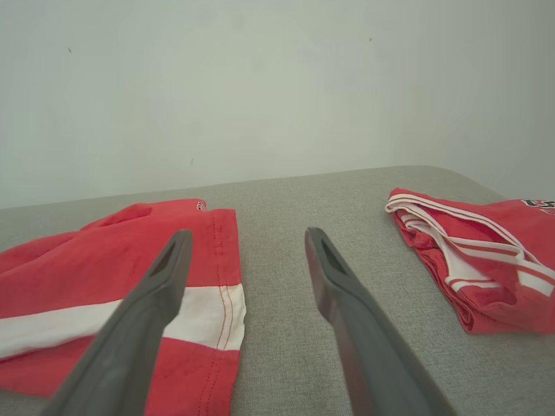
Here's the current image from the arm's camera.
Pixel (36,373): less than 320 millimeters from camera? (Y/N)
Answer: Y
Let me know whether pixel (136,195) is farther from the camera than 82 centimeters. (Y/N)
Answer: N
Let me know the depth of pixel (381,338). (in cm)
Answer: The estimated depth of pixel (381,338) from the camera is 6.6 centimeters.
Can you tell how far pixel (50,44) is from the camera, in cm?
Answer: Pixel (50,44) is at a depth of 52.9 centimeters.
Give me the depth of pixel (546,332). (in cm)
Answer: Pixel (546,332) appears at a camera distance of 18.8 centimeters.
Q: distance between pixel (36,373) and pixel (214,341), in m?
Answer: In the real scene, pixel (36,373) and pixel (214,341) are separated by 0.114 meters, point to point.
